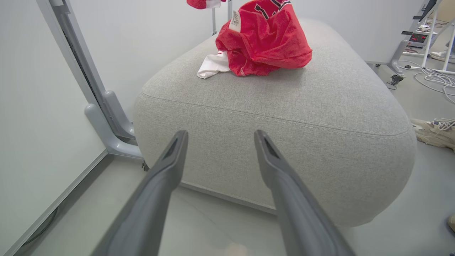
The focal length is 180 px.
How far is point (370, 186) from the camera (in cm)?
26.3
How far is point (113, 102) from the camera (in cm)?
58.7
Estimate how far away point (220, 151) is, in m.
0.32
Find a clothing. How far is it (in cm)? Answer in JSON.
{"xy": [266, 42], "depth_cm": 29.3}
